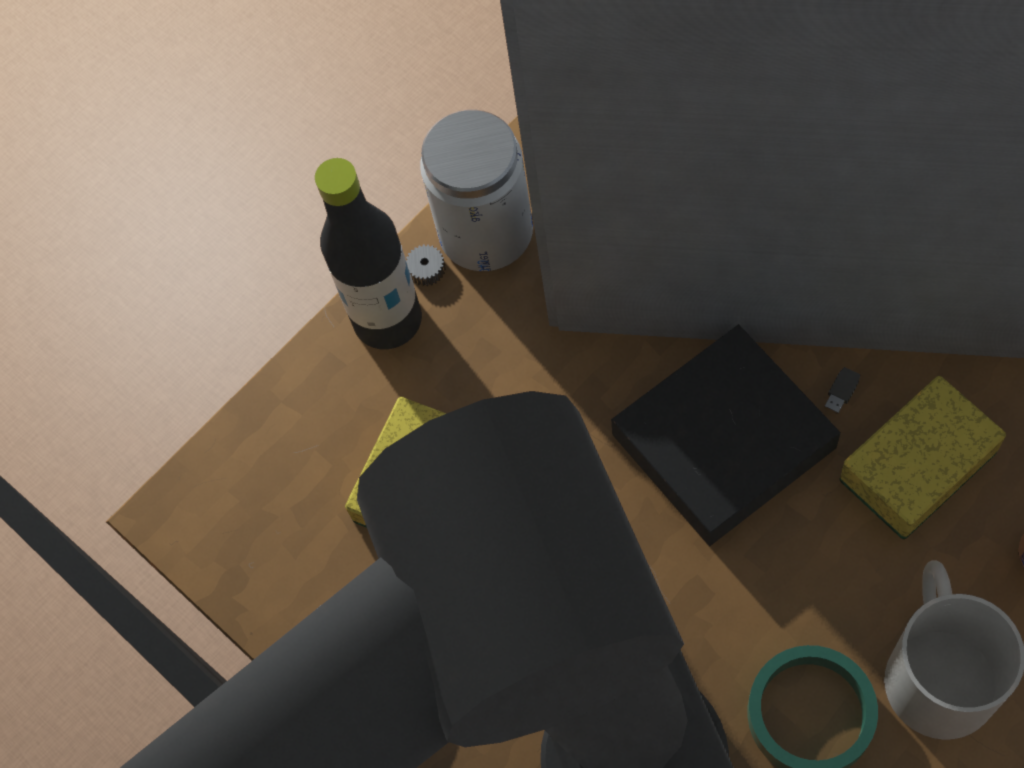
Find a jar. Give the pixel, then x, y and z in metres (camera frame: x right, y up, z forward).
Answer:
(477, 189), at (-0.027, 0.151, 1.225)

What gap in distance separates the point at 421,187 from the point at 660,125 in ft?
3.594

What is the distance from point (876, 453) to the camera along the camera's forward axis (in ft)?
3.961

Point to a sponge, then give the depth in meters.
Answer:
(921, 457), 1.203 meters

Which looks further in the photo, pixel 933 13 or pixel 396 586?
pixel 933 13

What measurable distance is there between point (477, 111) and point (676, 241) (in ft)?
0.687

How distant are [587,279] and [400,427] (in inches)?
7.49

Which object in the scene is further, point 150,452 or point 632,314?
point 150,452

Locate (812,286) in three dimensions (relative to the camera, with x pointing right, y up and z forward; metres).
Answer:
(0.229, 0.074, 1.197)

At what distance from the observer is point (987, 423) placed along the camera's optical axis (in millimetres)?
1209

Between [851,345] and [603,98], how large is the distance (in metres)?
0.392

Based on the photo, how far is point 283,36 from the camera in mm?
2206

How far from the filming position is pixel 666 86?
0.976m

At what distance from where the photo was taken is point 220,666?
1848 millimetres

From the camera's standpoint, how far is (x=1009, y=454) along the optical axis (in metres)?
1.240

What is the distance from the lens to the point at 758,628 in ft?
3.942

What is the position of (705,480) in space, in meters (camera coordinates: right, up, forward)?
(0.150, -0.075, 1.216)

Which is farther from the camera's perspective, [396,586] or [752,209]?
[752,209]

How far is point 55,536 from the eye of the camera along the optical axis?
3.560 feet
